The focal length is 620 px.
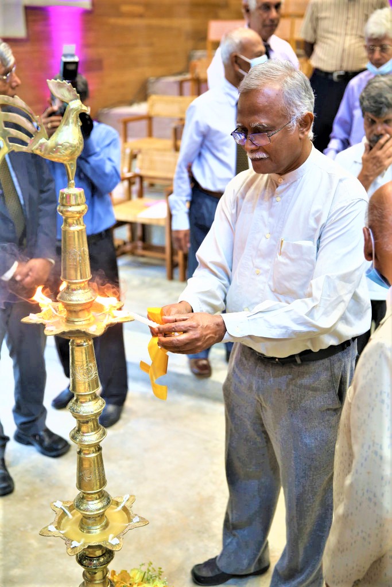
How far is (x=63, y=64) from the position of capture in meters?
2.53

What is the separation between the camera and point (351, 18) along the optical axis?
441cm

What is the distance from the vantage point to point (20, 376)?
224 centimetres

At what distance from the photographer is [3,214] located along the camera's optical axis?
191 cm

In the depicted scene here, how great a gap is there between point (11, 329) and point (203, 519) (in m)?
1.30

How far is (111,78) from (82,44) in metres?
0.67

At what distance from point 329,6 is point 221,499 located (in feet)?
11.5

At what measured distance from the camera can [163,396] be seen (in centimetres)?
155

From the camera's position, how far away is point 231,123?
356 centimetres

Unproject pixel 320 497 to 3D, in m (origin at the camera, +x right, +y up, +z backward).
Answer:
(0.40, -0.66, -2.00)

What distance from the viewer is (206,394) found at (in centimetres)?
387

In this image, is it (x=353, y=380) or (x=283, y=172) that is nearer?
(x=353, y=380)

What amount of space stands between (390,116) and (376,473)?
1.90 meters

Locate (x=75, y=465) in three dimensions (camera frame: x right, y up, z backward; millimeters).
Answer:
(-595, -852, -3059)

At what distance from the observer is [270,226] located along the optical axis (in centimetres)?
189

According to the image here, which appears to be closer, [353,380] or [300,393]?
[353,380]

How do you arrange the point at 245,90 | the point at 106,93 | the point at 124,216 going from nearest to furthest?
the point at 245,90 < the point at 124,216 < the point at 106,93

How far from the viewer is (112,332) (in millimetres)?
3152

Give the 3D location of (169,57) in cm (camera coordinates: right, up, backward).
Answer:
(-37, 327, -856)

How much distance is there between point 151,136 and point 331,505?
5870 mm

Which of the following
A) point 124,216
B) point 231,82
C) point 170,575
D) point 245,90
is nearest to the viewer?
point 245,90

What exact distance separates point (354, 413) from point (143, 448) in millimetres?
2137

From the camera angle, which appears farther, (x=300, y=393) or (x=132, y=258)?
(x=132, y=258)
